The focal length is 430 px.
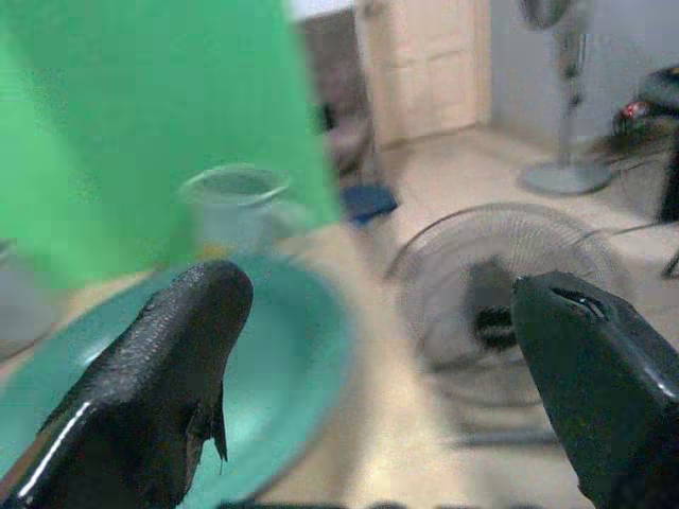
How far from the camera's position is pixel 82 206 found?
0.40 m

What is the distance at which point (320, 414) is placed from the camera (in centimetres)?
21.6

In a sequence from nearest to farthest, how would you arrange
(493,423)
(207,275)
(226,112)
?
(207,275) → (226,112) → (493,423)

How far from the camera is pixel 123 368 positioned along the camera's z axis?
61mm

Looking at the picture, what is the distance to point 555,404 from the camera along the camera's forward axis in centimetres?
8.1

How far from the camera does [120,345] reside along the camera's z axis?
2.57 inches

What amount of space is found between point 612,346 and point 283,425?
0.18 m

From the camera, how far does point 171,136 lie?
0.38 metres

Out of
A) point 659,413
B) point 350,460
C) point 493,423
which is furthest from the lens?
point 493,423

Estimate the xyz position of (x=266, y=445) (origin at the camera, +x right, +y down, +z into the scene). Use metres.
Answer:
(-0.037, 0.092, 0.209)

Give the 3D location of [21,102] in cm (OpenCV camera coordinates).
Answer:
(-26.5, -12.6, 35.4)

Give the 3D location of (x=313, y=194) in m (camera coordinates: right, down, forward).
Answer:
(-0.029, -0.059, 0.426)

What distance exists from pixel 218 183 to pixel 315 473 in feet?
0.88

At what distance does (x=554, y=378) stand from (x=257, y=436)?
191 millimetres

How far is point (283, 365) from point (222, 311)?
0.660ft

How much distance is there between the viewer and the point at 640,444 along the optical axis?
0.06m

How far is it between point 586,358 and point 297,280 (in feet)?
0.83

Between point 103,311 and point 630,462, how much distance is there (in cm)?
35.9

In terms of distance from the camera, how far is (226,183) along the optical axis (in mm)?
395

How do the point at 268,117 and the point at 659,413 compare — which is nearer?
the point at 659,413

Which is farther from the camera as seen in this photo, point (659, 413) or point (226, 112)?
point (226, 112)

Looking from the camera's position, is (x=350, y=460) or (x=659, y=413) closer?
(x=659, y=413)

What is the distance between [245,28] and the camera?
1.146 feet
